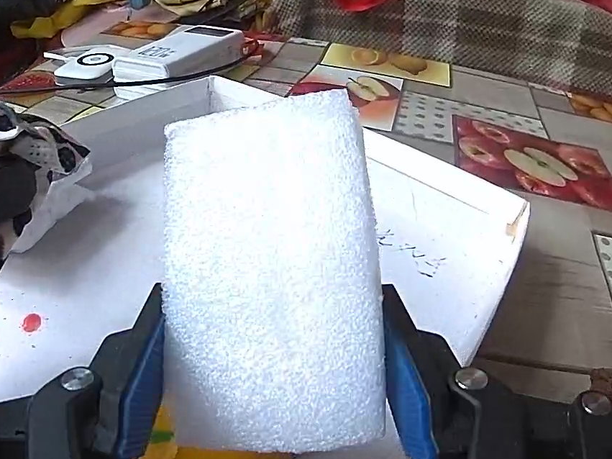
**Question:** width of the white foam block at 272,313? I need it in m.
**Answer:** 0.051 m

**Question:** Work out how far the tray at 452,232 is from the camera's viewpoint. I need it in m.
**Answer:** 0.236 m

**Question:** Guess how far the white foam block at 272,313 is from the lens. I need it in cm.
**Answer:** 9.4 cm

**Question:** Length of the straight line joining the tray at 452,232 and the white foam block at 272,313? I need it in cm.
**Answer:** 17.4 cm

